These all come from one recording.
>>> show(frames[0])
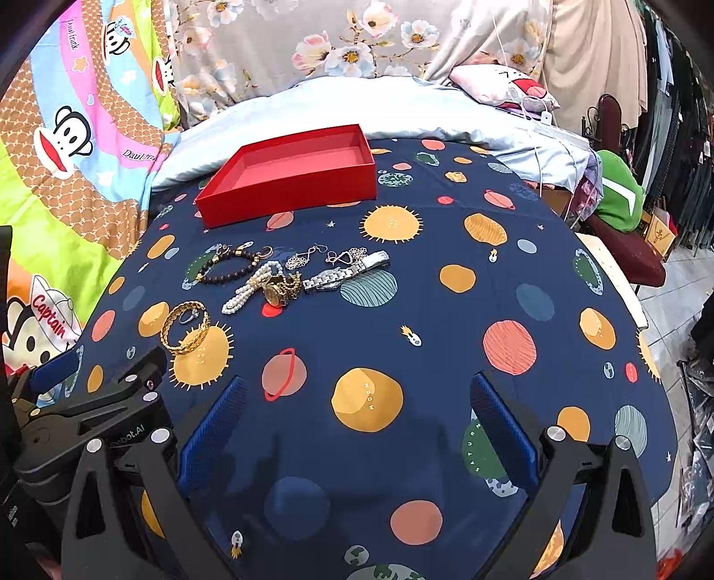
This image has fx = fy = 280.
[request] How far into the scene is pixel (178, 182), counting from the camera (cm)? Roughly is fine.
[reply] 48 cm
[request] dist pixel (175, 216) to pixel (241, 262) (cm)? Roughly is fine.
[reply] 25 cm
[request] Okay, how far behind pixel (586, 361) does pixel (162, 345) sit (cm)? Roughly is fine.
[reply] 5 cm
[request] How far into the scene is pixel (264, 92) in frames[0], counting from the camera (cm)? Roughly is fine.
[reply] 96 cm
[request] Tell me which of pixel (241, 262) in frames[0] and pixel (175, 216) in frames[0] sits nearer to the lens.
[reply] Pixel (241, 262) in frames[0]
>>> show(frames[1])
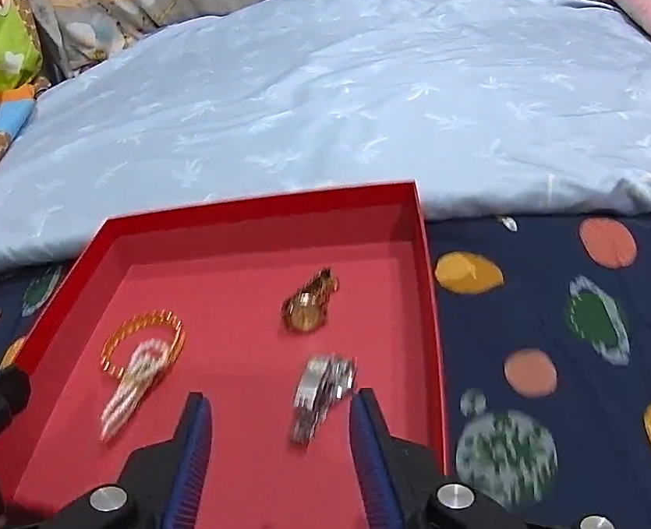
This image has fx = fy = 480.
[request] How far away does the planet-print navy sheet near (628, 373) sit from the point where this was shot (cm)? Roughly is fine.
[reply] 23 cm
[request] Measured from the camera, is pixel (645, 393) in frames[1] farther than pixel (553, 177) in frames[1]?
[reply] No
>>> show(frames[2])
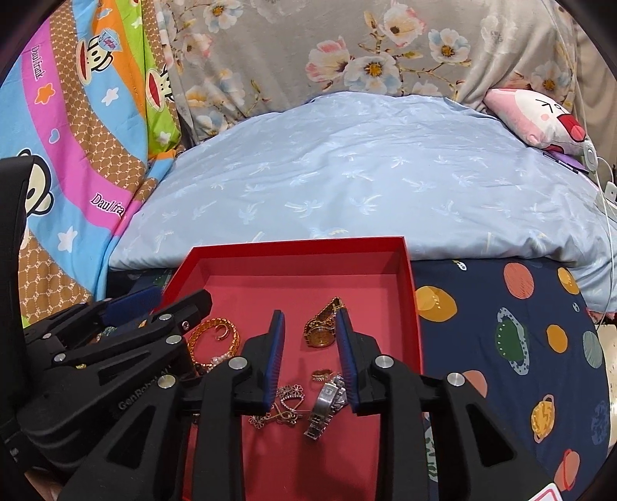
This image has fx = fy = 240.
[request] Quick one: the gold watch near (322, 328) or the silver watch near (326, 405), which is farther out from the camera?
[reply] The gold watch
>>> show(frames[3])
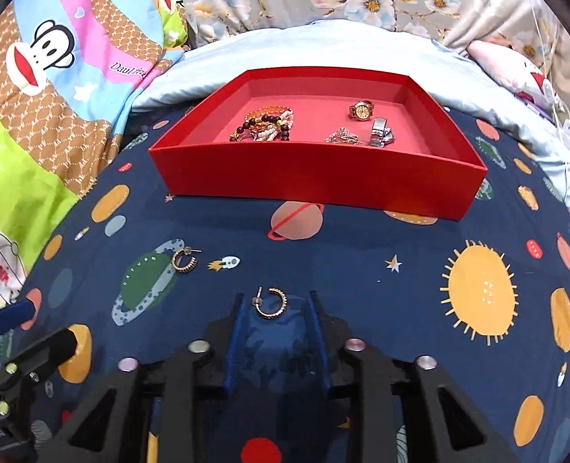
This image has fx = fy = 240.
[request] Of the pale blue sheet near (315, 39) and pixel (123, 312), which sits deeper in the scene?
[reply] The pale blue sheet near (315, 39)
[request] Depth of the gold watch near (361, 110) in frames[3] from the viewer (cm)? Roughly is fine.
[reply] 25 cm
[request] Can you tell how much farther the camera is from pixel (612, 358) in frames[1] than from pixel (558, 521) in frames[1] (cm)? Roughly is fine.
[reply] 6 cm
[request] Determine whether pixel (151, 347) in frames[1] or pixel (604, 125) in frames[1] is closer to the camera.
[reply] Pixel (151, 347) in frames[1]
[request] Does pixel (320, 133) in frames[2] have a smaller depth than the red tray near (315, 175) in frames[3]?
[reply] No
